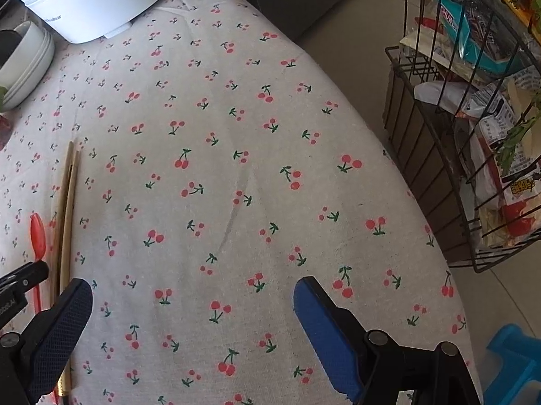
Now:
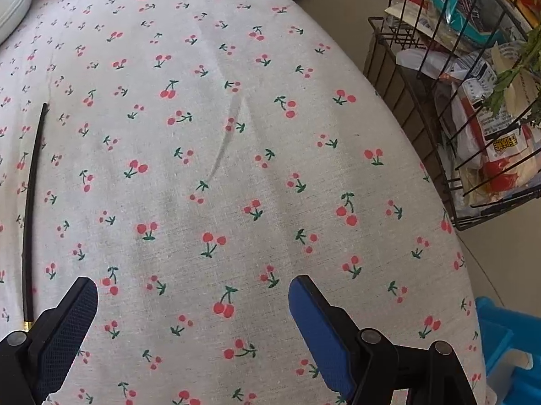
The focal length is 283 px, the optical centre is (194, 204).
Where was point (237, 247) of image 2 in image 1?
[241, 316]
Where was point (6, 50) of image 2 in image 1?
[33, 102]
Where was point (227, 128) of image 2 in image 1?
[235, 201]
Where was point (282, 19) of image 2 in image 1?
[291, 75]
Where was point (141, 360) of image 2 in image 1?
[157, 404]
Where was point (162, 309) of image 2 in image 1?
[175, 363]
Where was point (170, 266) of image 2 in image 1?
[183, 328]
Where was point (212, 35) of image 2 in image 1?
[222, 97]
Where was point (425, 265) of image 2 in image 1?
[421, 332]
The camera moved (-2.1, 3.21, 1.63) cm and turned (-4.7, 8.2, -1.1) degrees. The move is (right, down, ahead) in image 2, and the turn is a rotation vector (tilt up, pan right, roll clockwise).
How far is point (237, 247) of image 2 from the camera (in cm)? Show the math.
Match in image 1: (241, 316)
Lens distortion: too large to triangulate
Depth: about 15.8 cm
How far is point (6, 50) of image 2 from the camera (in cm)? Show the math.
Match in image 1: (33, 102)
Lens distortion: too large to triangulate
Depth: about 29.6 cm
